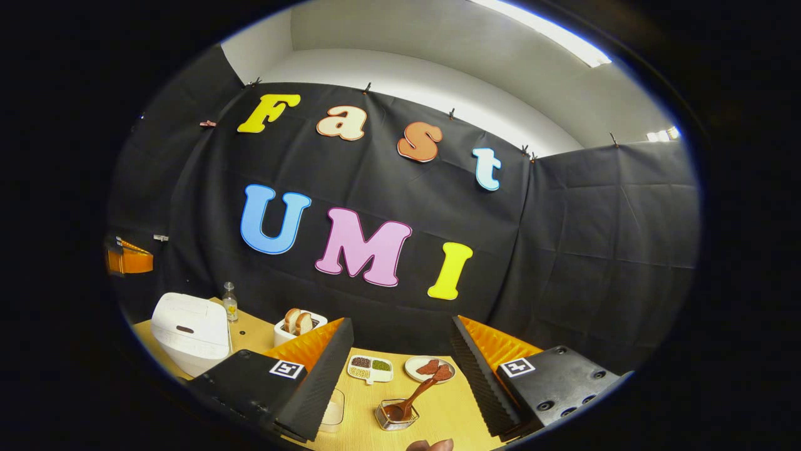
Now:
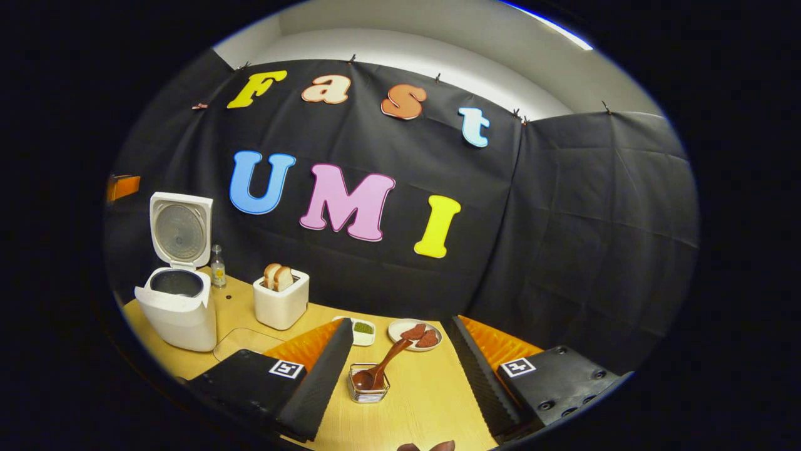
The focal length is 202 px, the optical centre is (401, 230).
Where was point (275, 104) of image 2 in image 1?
[289, 135]
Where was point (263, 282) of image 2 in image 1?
[283, 326]
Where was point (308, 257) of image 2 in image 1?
[323, 298]
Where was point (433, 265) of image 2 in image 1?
[445, 306]
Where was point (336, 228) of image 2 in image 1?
[353, 273]
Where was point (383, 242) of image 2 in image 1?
[399, 287]
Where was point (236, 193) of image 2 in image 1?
[248, 230]
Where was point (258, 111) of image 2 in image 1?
[271, 142]
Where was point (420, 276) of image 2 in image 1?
[432, 317]
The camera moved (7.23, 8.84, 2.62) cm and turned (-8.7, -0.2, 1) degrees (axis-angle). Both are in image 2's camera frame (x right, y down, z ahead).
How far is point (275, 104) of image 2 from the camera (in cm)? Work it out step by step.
Same point in image 1: (289, 135)
Lens distortion: too large to triangulate
Estimated depth ≈ 66.6 cm
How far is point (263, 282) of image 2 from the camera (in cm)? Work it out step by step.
Same point in image 1: (283, 326)
Lens distortion: too large to triangulate
Estimated depth ≈ 49.1 cm
